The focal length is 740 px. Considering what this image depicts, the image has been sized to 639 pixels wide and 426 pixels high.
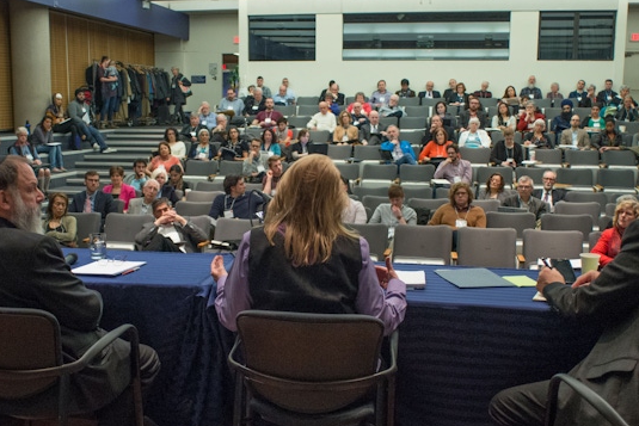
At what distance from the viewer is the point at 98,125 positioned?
50.8ft

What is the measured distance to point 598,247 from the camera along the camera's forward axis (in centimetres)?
443

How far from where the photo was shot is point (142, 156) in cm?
1350

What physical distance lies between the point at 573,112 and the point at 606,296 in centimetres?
1264

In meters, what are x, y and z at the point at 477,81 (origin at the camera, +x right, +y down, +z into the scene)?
(3.45, -2.87, 16.66)

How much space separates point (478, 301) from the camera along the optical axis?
284 centimetres

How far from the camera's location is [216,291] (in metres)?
2.99

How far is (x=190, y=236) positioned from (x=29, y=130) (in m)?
8.24

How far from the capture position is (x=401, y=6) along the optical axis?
1666cm

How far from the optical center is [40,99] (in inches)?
494

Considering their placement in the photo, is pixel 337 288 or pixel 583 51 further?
pixel 583 51

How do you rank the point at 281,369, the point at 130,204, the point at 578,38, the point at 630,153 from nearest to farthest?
the point at 281,369, the point at 130,204, the point at 630,153, the point at 578,38

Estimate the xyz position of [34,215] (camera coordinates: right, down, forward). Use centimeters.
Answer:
(-105, 1, 269)

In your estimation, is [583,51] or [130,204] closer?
[130,204]

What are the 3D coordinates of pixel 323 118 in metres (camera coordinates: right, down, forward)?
(0.06, -1.72, 13.73)

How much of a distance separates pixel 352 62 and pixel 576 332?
1470cm

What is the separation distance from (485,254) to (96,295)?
10.8 feet

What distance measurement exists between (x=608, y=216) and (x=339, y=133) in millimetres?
6083

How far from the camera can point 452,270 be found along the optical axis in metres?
3.39

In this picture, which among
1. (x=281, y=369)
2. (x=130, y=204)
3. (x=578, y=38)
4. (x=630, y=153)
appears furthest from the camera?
(x=578, y=38)

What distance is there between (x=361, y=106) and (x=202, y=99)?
6.43 meters

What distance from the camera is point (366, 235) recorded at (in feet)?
17.7
